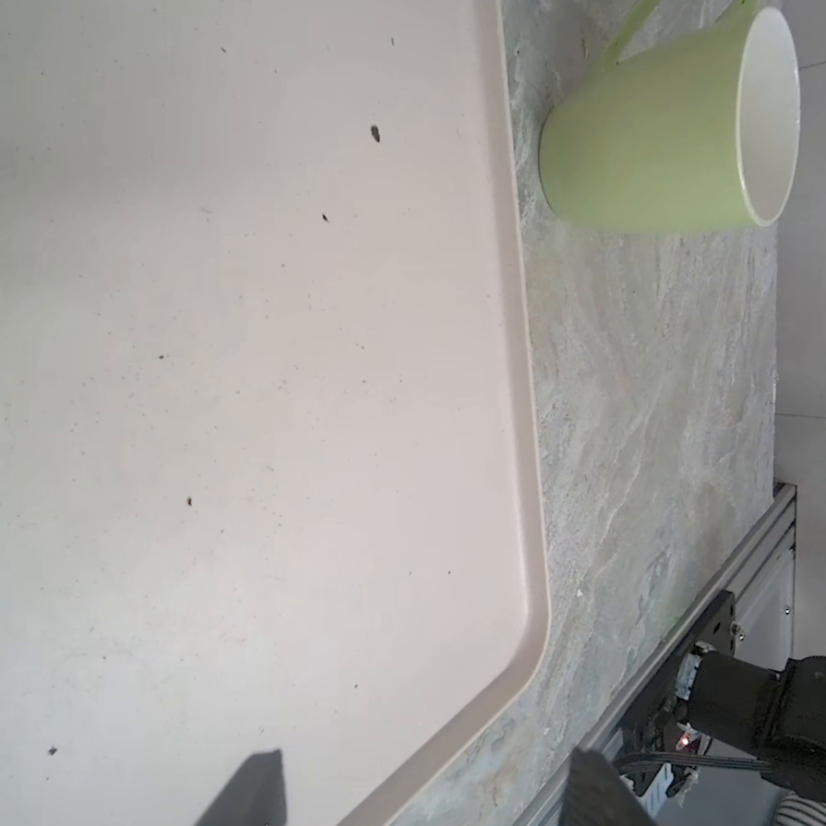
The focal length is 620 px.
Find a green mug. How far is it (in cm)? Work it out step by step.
Pixel: (662, 126)
Endpoints: (577, 83), (799, 83)
Span in the image = 799 - 577 = 222 px
Physical span ≈ 10.2 cm
Distance = focal length × physical span / span in the image = 620 × 10.2 / 222 = 28.5 cm
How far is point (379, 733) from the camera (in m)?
0.282
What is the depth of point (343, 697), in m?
0.264
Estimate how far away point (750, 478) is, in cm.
61.9
